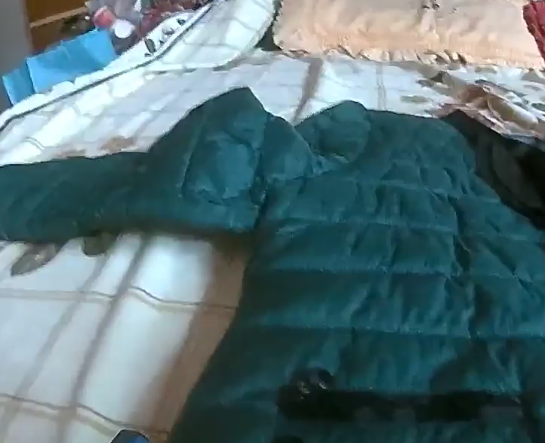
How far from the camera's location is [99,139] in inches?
23.21

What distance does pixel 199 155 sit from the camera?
1.134 ft

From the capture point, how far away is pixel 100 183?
0.402m

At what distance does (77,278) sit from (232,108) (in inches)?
7.29

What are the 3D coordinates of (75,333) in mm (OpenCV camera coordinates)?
(-134, 68, 286)

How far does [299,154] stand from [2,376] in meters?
0.265

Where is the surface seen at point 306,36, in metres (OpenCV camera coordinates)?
(0.066, -0.447, 1.056)

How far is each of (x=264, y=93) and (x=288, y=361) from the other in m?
0.516

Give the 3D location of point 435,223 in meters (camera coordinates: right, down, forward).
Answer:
(0.108, -0.001, 0.297)

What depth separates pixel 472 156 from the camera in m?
0.382

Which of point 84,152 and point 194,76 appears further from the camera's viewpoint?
point 194,76

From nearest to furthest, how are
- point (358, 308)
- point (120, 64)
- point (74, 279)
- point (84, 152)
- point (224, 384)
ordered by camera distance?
1. point (224, 384)
2. point (358, 308)
3. point (74, 279)
4. point (84, 152)
5. point (120, 64)

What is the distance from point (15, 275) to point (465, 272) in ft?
1.147

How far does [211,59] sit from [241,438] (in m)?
0.944

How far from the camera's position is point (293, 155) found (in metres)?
0.351

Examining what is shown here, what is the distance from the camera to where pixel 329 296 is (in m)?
0.249

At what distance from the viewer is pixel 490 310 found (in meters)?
0.222

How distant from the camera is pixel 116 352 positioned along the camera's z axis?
10.40 inches

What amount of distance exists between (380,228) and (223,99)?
19.5 cm

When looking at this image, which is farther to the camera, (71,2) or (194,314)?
(71,2)

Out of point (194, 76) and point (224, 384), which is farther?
point (194, 76)

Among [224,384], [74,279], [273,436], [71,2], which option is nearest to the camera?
[273,436]

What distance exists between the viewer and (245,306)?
25.6 centimetres
